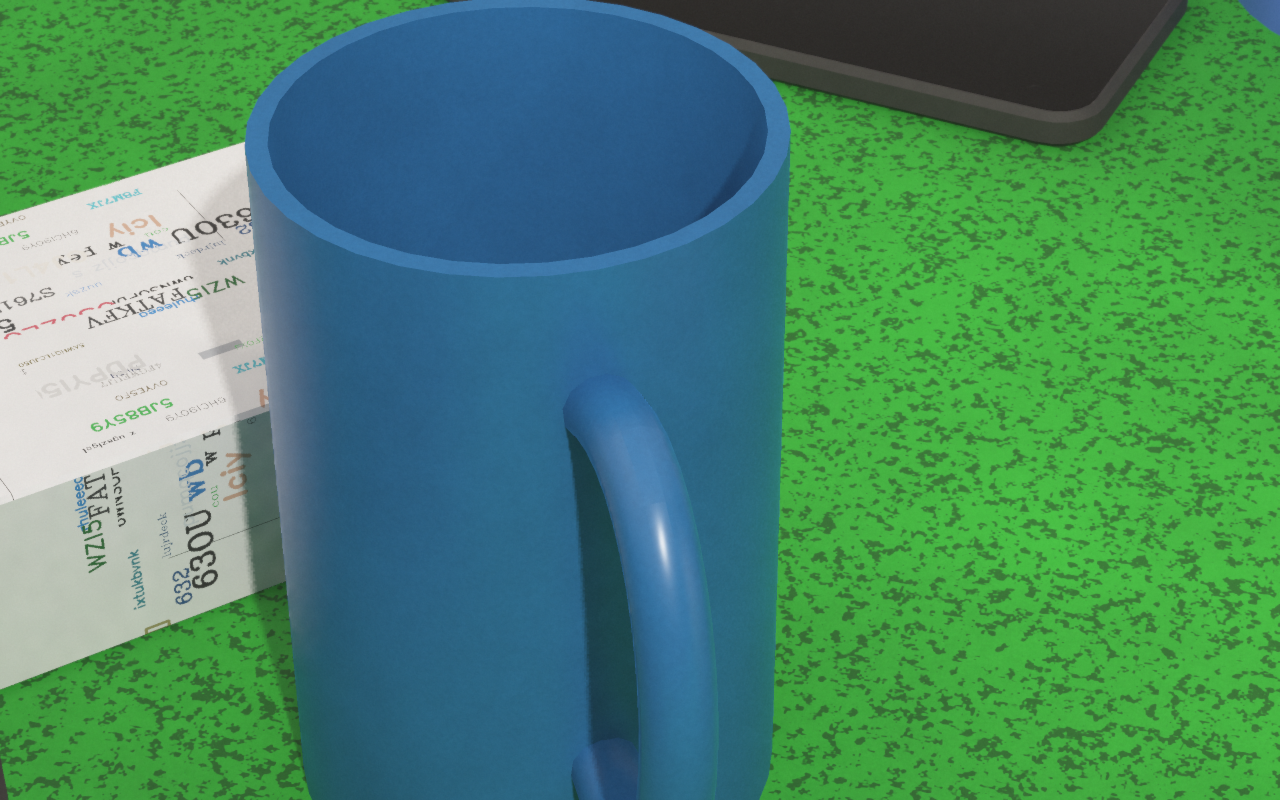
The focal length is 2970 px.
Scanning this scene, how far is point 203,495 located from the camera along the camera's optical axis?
1.544ft

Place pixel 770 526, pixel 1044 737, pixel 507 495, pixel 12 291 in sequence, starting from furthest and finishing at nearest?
1. pixel 12 291
2. pixel 1044 737
3. pixel 770 526
4. pixel 507 495

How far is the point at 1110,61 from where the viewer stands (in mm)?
614

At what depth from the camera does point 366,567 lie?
401 millimetres

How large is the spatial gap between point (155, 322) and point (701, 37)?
4.77 inches

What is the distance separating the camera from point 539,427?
1.242 feet

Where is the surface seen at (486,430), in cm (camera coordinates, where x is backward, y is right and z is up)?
(-37.9, -2.0, -0.4)

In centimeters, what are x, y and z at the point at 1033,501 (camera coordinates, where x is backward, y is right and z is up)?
(-50.8, 6.7, -1.7)

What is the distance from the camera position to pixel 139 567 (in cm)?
47.1

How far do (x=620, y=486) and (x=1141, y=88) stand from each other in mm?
292

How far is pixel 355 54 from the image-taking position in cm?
41.4

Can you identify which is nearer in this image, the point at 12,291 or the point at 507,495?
the point at 507,495

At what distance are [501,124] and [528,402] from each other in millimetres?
69

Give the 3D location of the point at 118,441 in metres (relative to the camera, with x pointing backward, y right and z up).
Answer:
(-0.461, -0.081, -0.006)

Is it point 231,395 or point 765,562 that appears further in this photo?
point 231,395

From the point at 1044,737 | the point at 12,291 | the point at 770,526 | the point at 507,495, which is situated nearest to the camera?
the point at 507,495

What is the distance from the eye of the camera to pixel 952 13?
0.631 metres

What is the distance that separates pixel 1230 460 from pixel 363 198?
0.173 metres

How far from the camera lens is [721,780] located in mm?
432

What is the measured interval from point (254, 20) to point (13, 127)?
64 mm

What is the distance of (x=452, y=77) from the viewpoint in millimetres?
426

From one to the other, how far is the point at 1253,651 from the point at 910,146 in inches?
6.39

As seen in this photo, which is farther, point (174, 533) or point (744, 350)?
point (174, 533)
